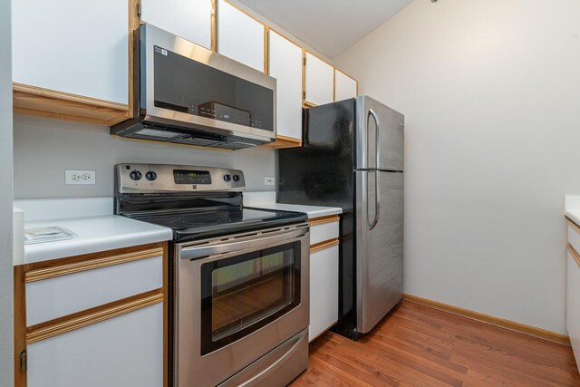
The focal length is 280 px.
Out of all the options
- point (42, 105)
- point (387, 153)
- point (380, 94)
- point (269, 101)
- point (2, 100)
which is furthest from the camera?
point (380, 94)

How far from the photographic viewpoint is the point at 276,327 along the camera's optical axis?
4.72 feet

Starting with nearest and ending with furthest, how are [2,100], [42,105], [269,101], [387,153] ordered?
[2,100]
[42,105]
[269,101]
[387,153]

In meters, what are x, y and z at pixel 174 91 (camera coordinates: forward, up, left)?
(1.29, 0.46, 0.53)

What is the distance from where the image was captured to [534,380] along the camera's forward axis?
61.7 inches

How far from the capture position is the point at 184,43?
1.32 m

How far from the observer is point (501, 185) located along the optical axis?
7.00 feet

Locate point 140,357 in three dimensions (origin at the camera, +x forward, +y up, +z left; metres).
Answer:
(1.00, -0.58, 0.53)

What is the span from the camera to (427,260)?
8.15 feet

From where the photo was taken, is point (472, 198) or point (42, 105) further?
point (472, 198)

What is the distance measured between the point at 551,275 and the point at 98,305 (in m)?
2.66

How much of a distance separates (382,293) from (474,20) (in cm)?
225

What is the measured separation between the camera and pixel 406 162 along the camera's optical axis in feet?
8.47

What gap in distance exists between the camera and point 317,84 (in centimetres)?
228

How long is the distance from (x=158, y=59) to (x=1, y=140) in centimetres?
82

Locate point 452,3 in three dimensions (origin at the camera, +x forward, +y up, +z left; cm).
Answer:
(233, 157, -134)

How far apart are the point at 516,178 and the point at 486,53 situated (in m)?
0.98

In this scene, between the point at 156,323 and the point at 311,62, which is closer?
the point at 156,323

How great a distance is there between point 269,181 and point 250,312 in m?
1.22

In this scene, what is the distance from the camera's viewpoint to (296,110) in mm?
2094

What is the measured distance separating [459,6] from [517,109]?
969 mm

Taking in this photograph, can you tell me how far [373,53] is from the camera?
9.14 ft

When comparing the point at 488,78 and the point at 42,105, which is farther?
the point at 488,78
